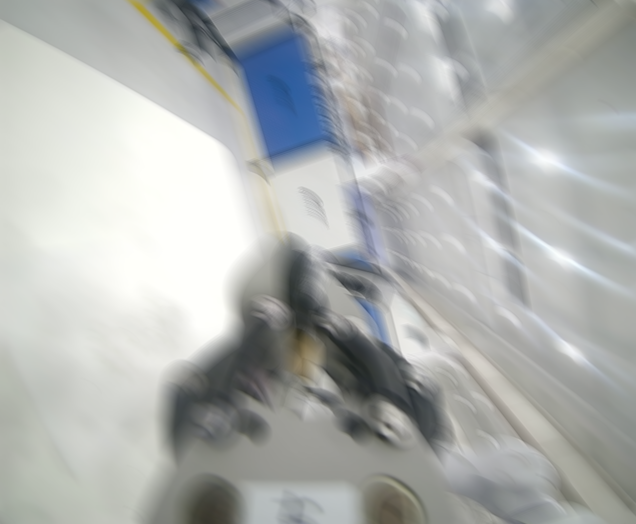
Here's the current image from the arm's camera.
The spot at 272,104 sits 294 cm from the camera.
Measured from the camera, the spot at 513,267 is 516 cm away.
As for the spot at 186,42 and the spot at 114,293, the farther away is the spot at 186,42.
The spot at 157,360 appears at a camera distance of 30 cm.
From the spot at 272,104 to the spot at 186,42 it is 116 cm.
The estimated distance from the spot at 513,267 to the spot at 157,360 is 682 cm.
